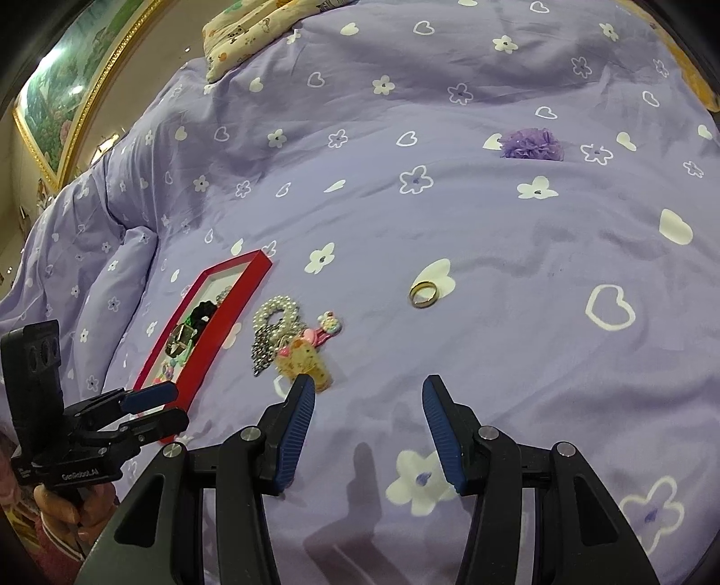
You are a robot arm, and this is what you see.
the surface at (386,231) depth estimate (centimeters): 28.0
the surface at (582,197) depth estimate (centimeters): 18.0
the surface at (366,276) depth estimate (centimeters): 25.6
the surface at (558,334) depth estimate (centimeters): 13.7
